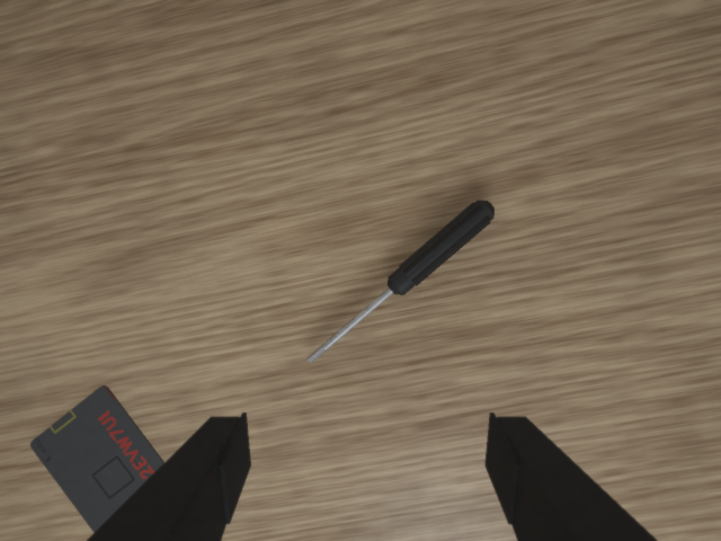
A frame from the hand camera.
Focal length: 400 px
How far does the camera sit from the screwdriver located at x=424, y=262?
18.3 centimeters.

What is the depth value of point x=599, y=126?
18.6 centimeters.

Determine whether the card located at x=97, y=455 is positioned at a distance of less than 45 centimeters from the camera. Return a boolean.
True

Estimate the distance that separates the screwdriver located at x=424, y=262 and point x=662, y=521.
16.7 centimeters.

